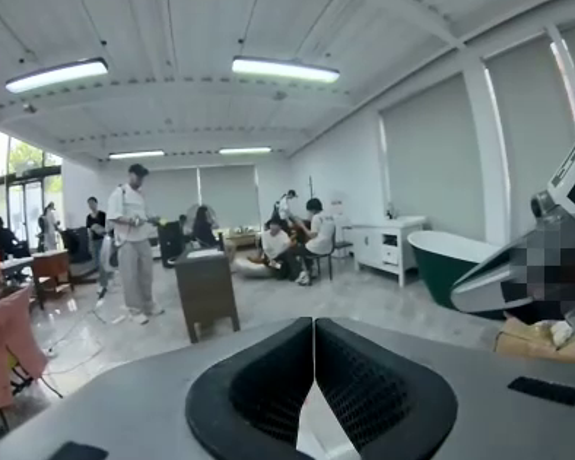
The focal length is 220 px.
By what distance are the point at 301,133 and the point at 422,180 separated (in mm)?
3087

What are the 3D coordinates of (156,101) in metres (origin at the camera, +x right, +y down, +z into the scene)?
(-2.043, -1.914, 2.824)

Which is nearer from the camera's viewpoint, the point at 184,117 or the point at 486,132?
the point at 486,132

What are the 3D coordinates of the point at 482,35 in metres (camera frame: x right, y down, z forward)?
(2.072, -2.079, 1.307)

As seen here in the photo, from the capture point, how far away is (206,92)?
2.503 meters

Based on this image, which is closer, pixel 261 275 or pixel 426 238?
pixel 426 238

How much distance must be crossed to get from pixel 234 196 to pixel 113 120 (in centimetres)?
306.7

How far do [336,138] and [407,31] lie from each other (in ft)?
8.160

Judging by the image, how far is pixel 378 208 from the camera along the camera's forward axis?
3.380 m

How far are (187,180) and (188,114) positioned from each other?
1.935 meters

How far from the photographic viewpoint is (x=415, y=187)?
9.112 feet

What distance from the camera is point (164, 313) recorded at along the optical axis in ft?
8.288

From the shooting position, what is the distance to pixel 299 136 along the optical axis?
4806 mm

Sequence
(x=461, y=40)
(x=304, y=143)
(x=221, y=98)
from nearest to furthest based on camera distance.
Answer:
1. (x=461, y=40)
2. (x=221, y=98)
3. (x=304, y=143)

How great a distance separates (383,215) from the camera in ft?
10.826

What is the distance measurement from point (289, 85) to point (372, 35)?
1.383m

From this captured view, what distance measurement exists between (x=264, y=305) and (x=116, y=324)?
1.790 meters

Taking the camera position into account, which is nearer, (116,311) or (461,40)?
(461,40)

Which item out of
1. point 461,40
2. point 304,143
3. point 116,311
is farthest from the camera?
point 304,143

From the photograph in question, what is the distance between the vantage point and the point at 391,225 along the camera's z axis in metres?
2.586

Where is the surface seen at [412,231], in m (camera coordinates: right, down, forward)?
(1.577, 0.038, 2.543)

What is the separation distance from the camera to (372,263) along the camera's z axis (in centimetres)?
301.3

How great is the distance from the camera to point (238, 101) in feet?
10.564
